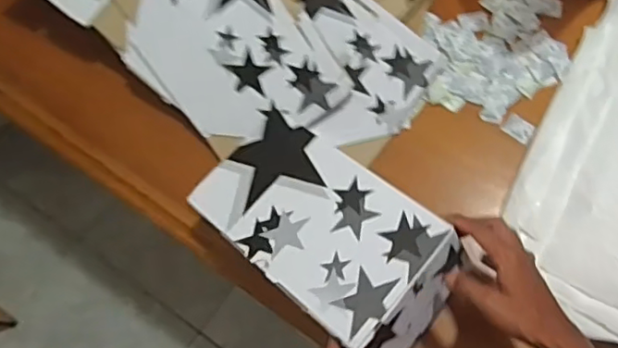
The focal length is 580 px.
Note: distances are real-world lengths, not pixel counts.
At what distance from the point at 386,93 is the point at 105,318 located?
105.0 cm

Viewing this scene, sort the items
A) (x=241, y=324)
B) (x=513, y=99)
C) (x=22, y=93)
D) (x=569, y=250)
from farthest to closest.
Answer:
(x=241, y=324) > (x=22, y=93) > (x=513, y=99) > (x=569, y=250)

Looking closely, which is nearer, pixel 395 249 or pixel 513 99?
pixel 395 249

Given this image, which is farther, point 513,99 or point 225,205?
point 513,99

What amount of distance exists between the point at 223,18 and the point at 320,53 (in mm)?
128

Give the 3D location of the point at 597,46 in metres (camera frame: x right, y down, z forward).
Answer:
(0.386, -0.171, 0.717)

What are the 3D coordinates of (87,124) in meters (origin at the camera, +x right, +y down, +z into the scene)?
(-0.290, -0.071, 0.882)

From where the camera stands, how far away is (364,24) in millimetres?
769

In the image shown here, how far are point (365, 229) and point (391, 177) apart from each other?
202mm

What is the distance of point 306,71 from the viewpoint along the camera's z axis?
751 mm

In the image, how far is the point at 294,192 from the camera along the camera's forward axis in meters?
0.652

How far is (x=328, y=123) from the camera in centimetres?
78.0

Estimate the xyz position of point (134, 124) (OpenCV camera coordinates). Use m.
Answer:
(-0.232, -0.072, 0.884)

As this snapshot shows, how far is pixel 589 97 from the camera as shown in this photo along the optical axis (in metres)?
0.701

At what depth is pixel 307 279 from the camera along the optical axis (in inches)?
23.28

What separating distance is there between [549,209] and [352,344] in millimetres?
296

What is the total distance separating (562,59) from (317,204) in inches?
15.77

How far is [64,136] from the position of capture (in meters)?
0.874

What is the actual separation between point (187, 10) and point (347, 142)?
10.11 inches

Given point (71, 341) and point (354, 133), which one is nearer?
point (354, 133)

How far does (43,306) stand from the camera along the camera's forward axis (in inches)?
63.47

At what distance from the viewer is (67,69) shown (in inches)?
35.94

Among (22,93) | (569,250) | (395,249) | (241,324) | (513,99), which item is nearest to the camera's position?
(395,249)
